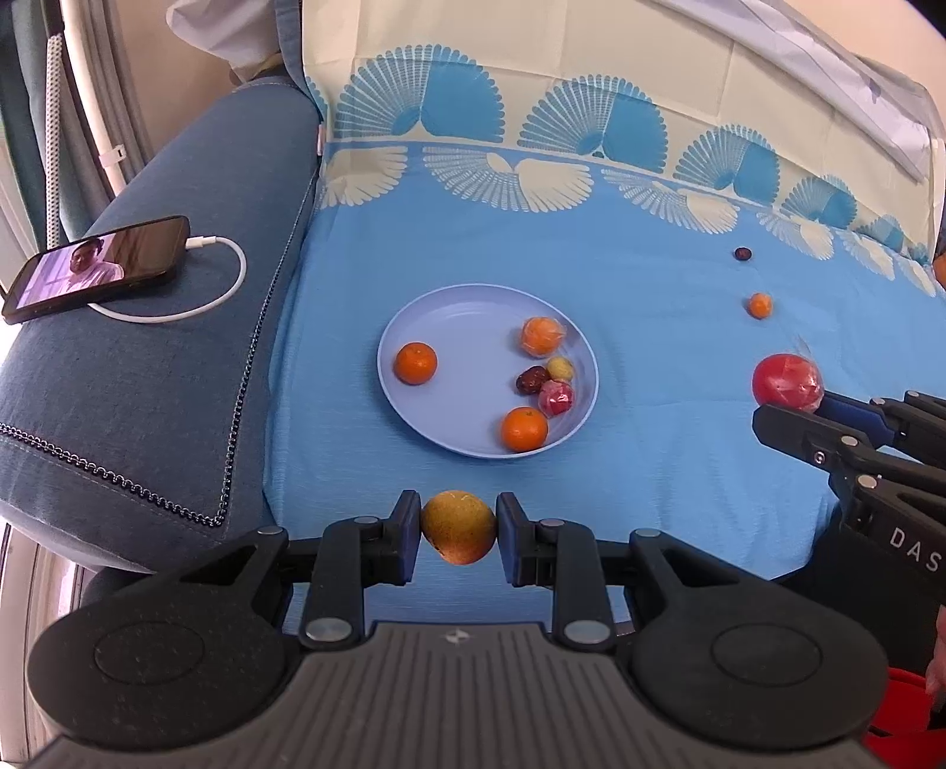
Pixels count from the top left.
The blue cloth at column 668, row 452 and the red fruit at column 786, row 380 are 24.0 centimeters apart.
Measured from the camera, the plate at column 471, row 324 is 43.9 centimeters away.
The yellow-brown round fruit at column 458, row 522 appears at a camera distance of 13.0 centimeters.
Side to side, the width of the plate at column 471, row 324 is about 20.0 centimeters.
